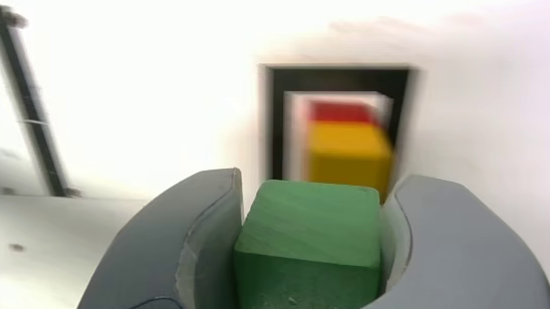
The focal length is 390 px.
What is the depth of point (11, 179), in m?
0.337
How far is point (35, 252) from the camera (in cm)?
38.3
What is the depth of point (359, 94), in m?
0.260
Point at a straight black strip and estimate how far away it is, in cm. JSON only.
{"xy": [5, 37], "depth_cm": 27.0}
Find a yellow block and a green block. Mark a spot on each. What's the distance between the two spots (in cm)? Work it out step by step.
Yellow block: pixel (350, 153), depth ≈ 20.2 cm
Green block: pixel (306, 248), depth ≈ 10.6 cm
Offset across the image ≈ 5.5 cm
Depth offset = 20.2 − 10.6 = 9.6 cm
Total distance = √(offset across the image² + depth offset²) = √(5.5² + 9.6²) = 11.1 cm
